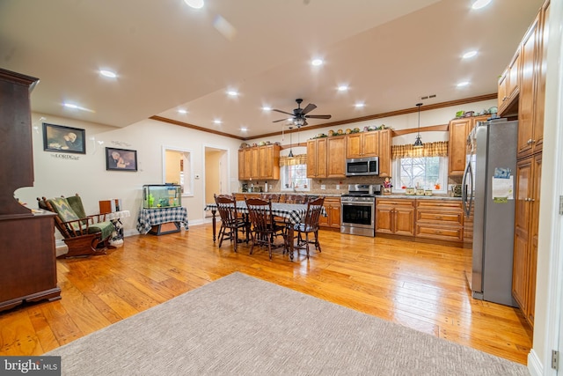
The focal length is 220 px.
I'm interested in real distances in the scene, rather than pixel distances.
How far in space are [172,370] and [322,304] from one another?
4.24ft

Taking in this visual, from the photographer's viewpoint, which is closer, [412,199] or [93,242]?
[93,242]

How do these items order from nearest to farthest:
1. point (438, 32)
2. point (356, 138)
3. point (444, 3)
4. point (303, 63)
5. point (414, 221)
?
point (444, 3) → point (438, 32) → point (303, 63) → point (414, 221) → point (356, 138)

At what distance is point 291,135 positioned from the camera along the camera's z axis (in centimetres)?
668

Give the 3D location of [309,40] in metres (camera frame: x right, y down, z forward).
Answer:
(0.25, -1.31, 1.98)

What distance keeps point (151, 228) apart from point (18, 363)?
372 cm

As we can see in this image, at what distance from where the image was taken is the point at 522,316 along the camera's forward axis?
75.4 inches

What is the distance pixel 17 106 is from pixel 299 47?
104 inches

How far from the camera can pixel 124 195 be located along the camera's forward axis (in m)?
4.91

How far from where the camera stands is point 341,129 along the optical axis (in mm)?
5656

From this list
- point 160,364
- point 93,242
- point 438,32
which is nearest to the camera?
point 160,364

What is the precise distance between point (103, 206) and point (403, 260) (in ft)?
18.4

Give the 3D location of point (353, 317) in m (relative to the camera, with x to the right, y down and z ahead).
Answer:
(0.61, 1.11, 1.89)

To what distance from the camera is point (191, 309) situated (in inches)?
79.9

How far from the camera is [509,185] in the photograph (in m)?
2.01

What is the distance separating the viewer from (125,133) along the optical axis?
16.1ft

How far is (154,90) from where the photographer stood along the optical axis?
299 cm

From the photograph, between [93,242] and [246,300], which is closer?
[246,300]

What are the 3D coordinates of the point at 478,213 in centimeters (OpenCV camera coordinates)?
(195, 25, 219)

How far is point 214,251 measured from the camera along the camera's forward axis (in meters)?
3.77

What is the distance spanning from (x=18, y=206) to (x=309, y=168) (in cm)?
507

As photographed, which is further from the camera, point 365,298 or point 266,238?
point 266,238

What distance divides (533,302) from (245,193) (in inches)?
249
